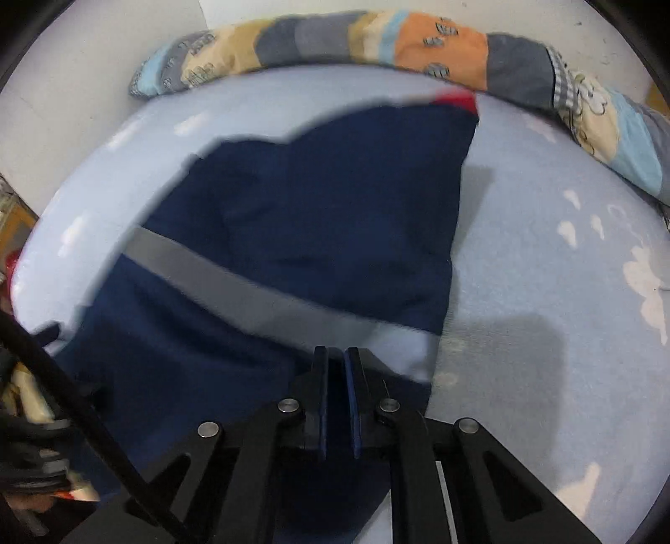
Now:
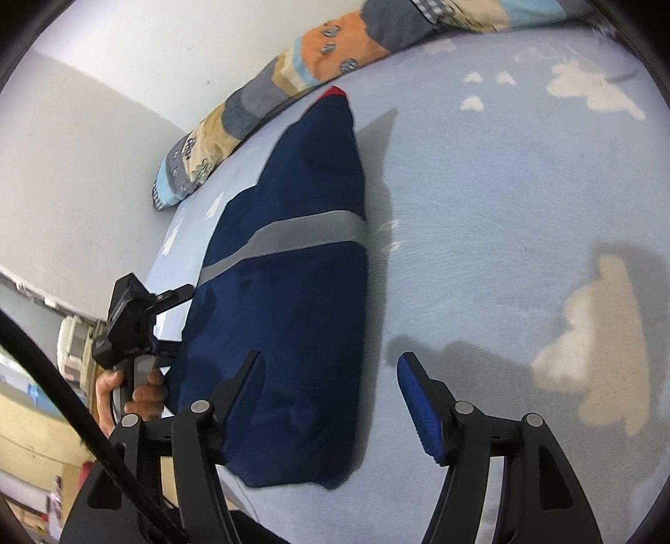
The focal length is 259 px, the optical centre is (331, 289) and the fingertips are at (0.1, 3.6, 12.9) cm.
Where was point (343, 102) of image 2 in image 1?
[470, 127]
